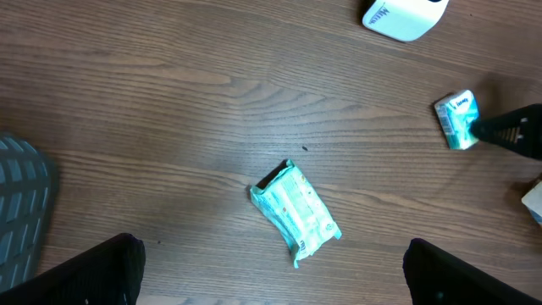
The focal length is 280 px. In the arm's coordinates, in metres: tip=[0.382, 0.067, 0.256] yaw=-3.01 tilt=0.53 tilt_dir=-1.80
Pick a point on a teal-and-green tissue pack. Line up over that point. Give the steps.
Teal-and-green tissue pack: at (284, 197)
Spot straight below the gripper: (229, 186)
Offset right in the image ≈ 0.065 m
Offset up in the image ≈ -0.011 m
Image right, in the arm's axes = (cos(yaw), sin(yaw)) = (cos(-3.01), sin(-3.01)) = (-0.991, -0.131)
Image up, in the arm's axes = (-sin(yaw), cos(yaw)) = (0.131, -0.991)
Move = offset right × image right + offset up × image up = 0.065 × (-0.991, -0.131) + (-0.011) × (0.131, -0.991) = (-0.066, 0.002) m
Target = tip + move = (0.382, 0.067) + (-0.066, 0.002) = (0.316, 0.069) m
Length of the move = √((-0.066)² + 0.002²) = 0.066 m
Lined up already (within 0.02 m)? 0.066 ≥ 0.02, so no
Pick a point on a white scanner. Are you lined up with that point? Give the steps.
White scanner: at (401, 19)
Spot straight below the gripper: (229, 186)
Offset right in the image ≈ 0.216 m
Offset up in the image ≈ 0.222 m
Image right, in the arm's axes = (cos(yaw), sin(yaw)) = (cos(-3.01), sin(-3.01)) = (-0.991, -0.131)
Image up, in the arm's axes = (-sin(yaw), cos(yaw)) = (0.131, -0.991)
Move = offset right × image right + offset up × image up = 0.216 × (-0.991, -0.131) + 0.222 × (0.131, -0.991) = (-0.185, -0.248) m
Target = tip + move = (0.382, 0.067) + (-0.185, -0.248) = (0.197, -0.181) m
Length of the move = √((-0.185)² + (-0.248)²) = 0.309 m
Lined up (within 0.02 m)? 0.309 ≥ 0.02, so no
